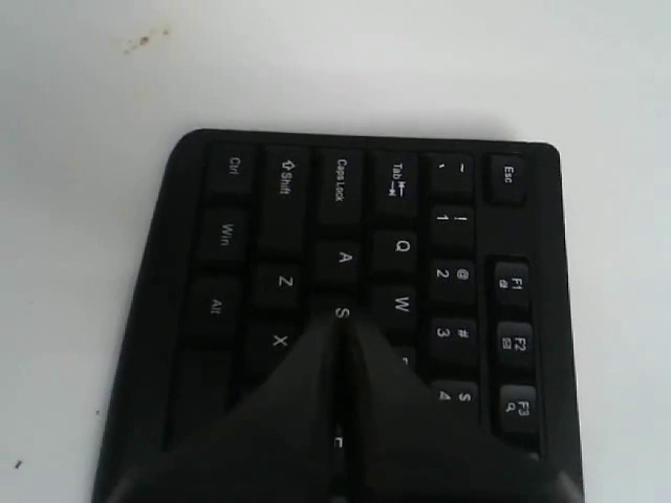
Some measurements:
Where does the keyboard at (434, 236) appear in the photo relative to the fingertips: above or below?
Above.
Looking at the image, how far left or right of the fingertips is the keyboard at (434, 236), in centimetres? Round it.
3 to the right
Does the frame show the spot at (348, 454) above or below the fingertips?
Below.
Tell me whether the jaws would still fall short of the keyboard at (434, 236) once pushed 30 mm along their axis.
Yep.
